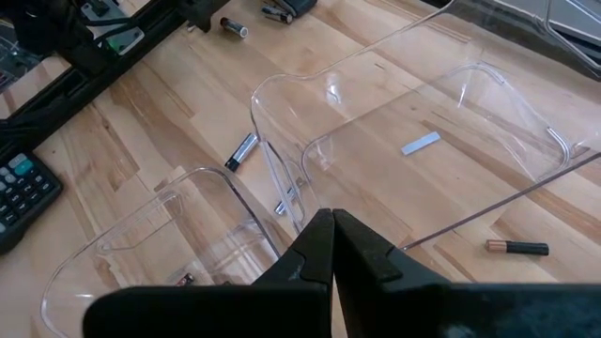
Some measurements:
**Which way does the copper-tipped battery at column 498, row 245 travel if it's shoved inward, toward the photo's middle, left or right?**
left

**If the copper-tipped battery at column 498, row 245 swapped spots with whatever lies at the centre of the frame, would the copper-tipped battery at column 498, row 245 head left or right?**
left

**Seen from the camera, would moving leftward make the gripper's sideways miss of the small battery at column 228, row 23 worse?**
no

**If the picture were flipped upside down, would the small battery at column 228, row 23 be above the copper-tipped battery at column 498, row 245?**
no

